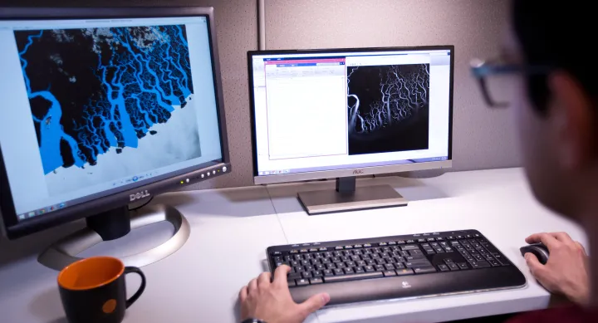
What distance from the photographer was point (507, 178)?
1.51 m

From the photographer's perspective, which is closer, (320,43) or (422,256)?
(422,256)

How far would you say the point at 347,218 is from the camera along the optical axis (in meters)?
1.22

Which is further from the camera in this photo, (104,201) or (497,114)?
(497,114)

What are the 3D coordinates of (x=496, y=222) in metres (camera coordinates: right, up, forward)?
(0.47, -0.15, 1.19)

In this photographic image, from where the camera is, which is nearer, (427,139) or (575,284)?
(575,284)

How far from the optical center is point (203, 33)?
3.66ft

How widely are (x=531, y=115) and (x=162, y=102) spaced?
763 millimetres

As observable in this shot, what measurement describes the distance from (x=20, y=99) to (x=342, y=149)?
724mm

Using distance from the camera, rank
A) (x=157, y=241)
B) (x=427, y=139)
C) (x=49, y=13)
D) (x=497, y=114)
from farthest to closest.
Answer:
1. (x=497, y=114)
2. (x=427, y=139)
3. (x=157, y=241)
4. (x=49, y=13)

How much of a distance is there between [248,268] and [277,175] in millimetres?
304

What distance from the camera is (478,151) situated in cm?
159

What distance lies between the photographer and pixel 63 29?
3.00 feet

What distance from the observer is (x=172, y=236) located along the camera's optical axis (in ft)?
3.69

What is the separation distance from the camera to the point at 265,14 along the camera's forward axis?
131 centimetres

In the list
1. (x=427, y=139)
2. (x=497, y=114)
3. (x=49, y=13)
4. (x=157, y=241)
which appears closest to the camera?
(x=49, y=13)

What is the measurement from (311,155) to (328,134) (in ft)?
0.23

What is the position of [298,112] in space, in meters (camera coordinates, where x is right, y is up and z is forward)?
(0.00, 0.12, 1.22)

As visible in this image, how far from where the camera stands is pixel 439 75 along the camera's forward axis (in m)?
1.29

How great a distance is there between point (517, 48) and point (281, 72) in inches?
27.9

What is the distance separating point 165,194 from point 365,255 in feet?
2.16

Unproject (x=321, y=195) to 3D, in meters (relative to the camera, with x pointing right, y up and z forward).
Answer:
(0.06, -0.09, 1.34)

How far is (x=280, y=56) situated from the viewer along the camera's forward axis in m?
1.18
